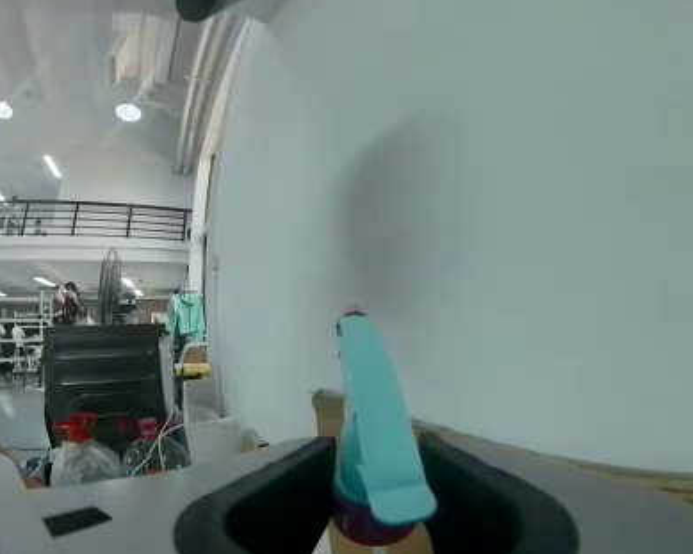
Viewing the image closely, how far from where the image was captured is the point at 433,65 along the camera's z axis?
10.26 inches

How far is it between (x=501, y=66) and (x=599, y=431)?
312mm

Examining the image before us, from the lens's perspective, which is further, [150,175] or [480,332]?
[150,175]

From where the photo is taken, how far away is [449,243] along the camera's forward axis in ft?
0.772

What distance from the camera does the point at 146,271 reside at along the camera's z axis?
5.630 m

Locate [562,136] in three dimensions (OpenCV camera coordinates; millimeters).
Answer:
(156, -110, 152)

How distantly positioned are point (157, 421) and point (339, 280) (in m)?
0.951

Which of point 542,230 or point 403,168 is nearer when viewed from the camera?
point 542,230

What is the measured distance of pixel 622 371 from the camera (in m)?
0.109

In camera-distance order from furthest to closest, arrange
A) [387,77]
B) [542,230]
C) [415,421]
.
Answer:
[387,77], [415,421], [542,230]

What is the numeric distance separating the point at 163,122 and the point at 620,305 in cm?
713.0

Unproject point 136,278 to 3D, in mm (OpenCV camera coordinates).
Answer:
(-4890, -47, 5510)

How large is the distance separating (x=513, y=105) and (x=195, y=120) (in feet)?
19.711

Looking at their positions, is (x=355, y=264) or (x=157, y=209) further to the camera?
(x=157, y=209)

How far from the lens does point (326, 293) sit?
0.424 m

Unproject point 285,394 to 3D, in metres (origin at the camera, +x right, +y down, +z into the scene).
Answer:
(-0.141, 0.263, 0.569)

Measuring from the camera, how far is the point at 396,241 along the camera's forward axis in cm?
29.7

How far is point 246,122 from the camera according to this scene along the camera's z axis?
1.156 meters

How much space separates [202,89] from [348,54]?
16.553 feet

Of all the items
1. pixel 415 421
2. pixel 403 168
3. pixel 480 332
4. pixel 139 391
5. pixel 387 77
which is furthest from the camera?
pixel 139 391

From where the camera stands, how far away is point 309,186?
0.506 metres

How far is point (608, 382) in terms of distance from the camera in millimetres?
115

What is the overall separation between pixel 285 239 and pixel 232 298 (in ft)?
2.177
